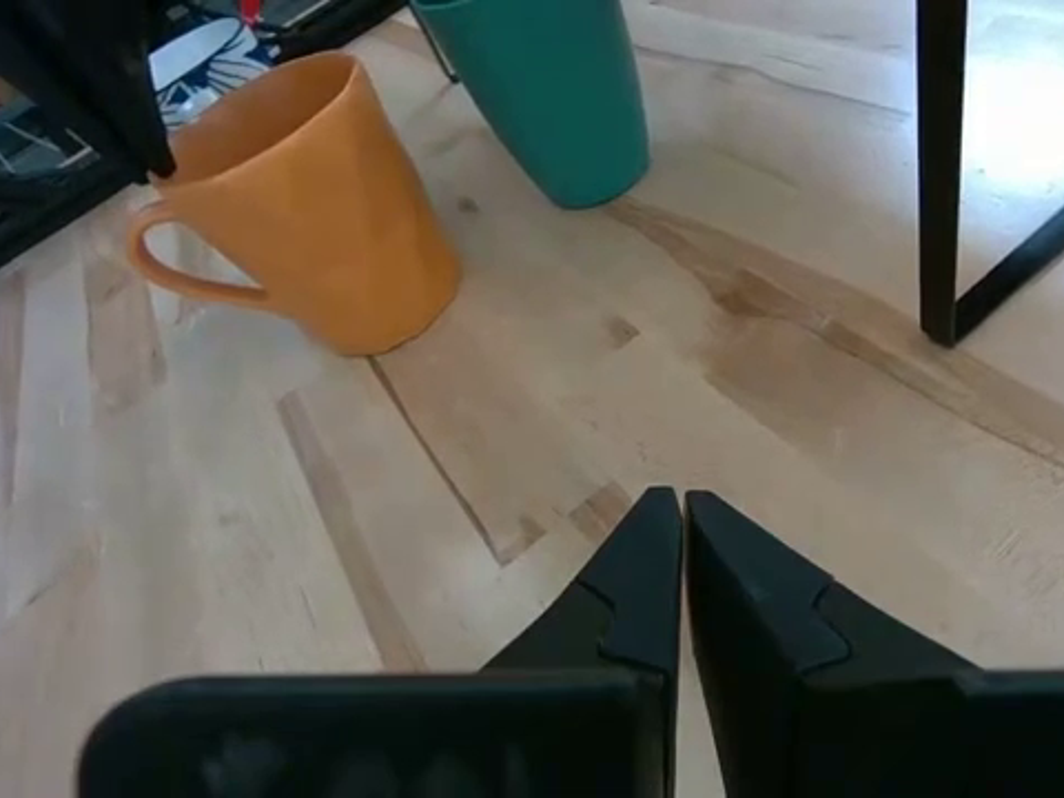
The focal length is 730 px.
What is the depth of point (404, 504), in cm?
25.5
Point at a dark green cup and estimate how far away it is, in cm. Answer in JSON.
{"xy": [535, 52], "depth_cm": 26.7}
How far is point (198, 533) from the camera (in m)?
0.283
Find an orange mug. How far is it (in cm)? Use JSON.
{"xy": [293, 187], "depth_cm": 25.8}
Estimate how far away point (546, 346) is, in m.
0.281
